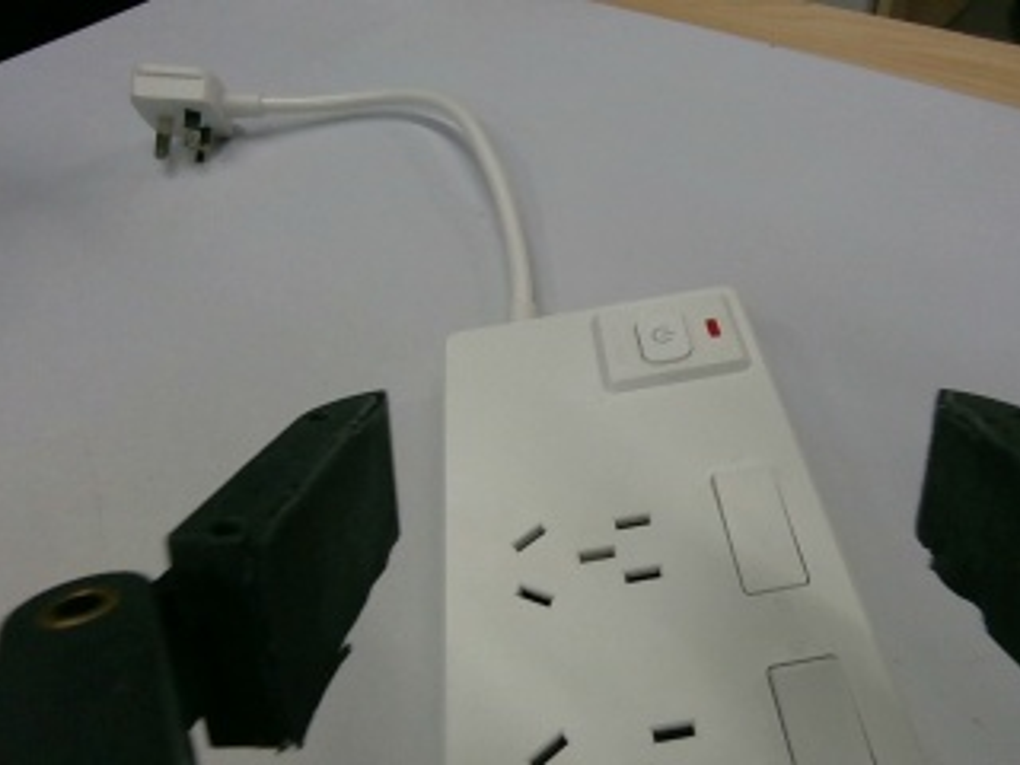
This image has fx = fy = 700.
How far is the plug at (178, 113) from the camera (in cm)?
30.4
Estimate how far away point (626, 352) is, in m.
0.185
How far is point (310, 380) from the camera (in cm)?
22.5
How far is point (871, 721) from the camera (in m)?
0.123
